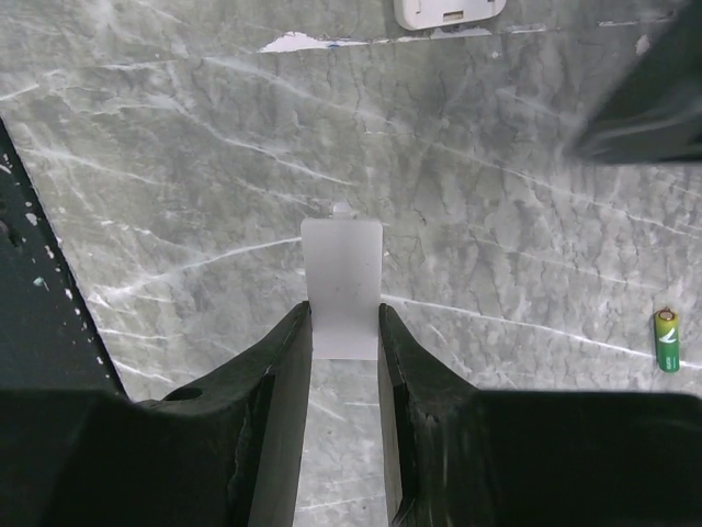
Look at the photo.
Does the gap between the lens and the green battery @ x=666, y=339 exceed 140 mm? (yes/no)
yes
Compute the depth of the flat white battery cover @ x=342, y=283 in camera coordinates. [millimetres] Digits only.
139
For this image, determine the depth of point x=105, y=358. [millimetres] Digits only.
223
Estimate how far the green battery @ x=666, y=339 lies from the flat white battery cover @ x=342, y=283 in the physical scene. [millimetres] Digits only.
211
